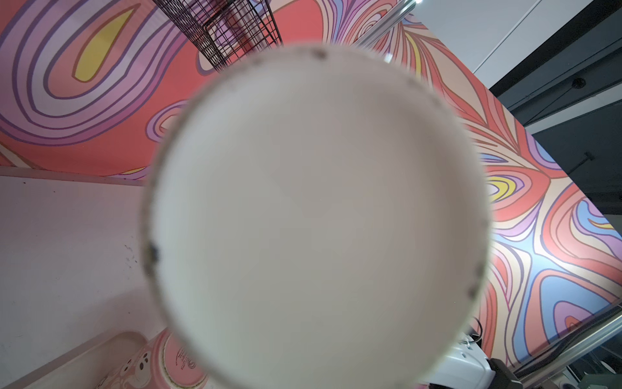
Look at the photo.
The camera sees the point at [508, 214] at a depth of 63.6 centimetres.
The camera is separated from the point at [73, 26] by 29.8 centimetres.
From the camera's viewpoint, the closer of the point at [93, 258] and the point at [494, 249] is the point at [93, 258].
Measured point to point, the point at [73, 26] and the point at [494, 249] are 100.2 centimetres apart.
